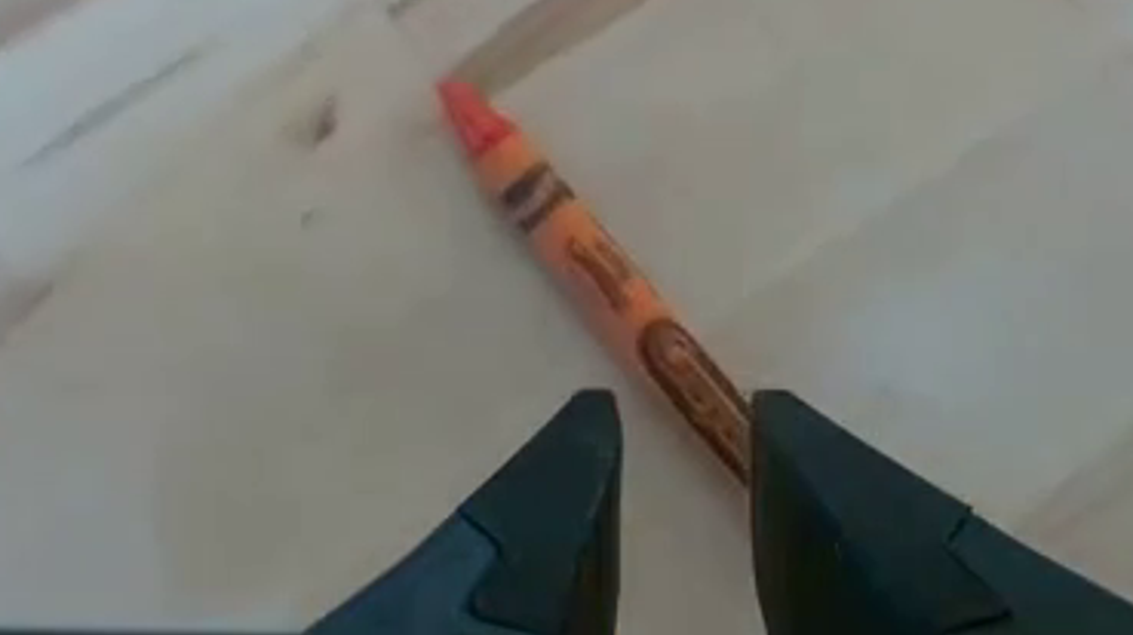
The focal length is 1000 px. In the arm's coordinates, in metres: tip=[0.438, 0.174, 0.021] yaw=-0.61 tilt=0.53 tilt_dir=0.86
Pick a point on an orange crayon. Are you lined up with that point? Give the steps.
Orange crayon: at (594, 283)
Spot straight below the gripper: (665, 444)
Offset right in the image: about -0.009 m
Offset up in the image: about 0.022 m
Image right, in the arm's axes = (cos(yaw), sin(yaw)) = (cos(-0.61), sin(-0.61)) = (0.820, -0.573)
Image up, in the arm's axes = (-sin(yaw), cos(yaw)) = (0.573, 0.820)
Move = offset right * image right + offset up * image up = -0.009 * (0.820, -0.573) + 0.022 * (0.573, 0.820) = (0.005, 0.023) m
Target = tip + move = (0.438, 0.174) + (0.005, 0.023) = (0.443, 0.197) m
Distance to move = sqrt(0.005^2 + 0.023^2) = 0.024 m
Lined up (within 0.02 m)? 0.024 >= 0.02, so no
